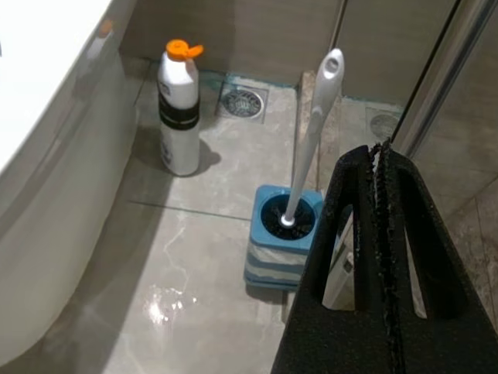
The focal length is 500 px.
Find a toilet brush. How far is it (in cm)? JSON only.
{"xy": [285, 205], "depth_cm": 72.8}
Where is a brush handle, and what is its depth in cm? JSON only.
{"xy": [333, 66], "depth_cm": 51.6}
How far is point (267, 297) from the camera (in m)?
0.811
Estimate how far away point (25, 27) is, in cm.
49.1
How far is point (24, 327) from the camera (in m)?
0.662
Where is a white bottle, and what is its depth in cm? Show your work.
Position in the image: (179, 72)
Edges: (159, 107), (199, 108)
Apparent size = sqrt((199 - 159)**2 + (108 - 107)**2) = 40 px
Actual size ~ 6.1 cm
Distance = focal length * actual size / apparent size = 500 * 6.1 / 40 = 76.2 cm
